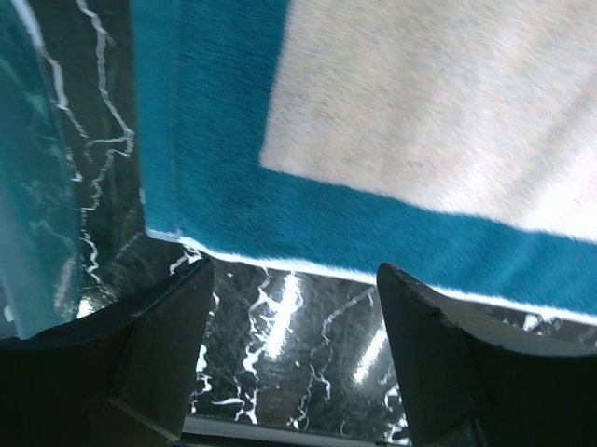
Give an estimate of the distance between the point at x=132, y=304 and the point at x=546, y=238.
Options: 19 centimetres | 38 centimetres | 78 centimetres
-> 19 centimetres
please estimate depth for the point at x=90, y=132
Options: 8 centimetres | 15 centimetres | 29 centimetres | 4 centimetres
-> 15 centimetres
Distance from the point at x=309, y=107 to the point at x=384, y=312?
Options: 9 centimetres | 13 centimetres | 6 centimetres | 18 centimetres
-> 9 centimetres
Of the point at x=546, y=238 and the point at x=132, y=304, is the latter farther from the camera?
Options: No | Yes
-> No
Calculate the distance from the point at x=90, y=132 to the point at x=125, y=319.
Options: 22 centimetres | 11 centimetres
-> 11 centimetres
